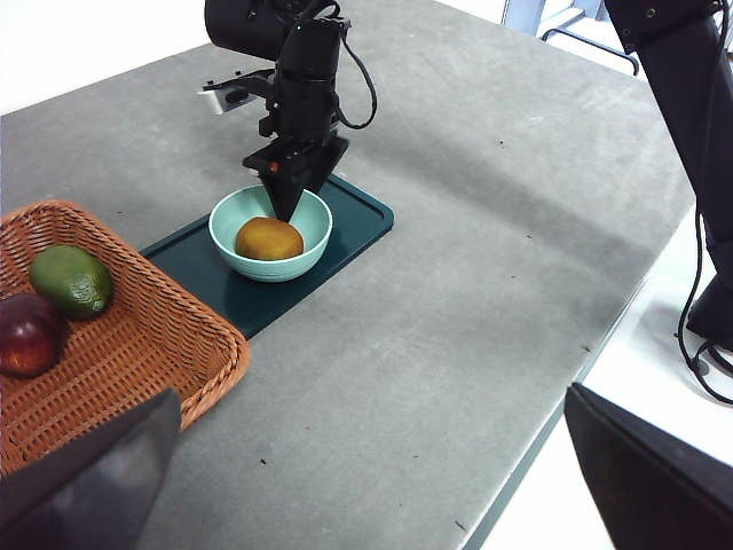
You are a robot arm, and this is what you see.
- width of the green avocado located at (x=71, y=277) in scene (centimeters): 5.0
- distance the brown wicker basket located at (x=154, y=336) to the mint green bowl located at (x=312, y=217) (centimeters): 19.5
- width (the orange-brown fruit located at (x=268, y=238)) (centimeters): 6.6
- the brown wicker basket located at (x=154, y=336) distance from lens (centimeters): 46.8
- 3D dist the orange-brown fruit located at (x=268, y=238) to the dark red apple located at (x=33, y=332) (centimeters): 20.9
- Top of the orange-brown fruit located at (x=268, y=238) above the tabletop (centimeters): 5.2
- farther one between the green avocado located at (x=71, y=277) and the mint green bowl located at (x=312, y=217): mint green bowl
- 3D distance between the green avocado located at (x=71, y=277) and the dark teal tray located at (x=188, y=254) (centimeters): 12.7
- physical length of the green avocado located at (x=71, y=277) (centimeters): 7.5
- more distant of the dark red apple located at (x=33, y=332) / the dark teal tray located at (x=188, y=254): dark teal tray
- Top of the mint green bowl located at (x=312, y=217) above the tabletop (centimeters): 5.3
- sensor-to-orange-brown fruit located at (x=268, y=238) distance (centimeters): 51.2
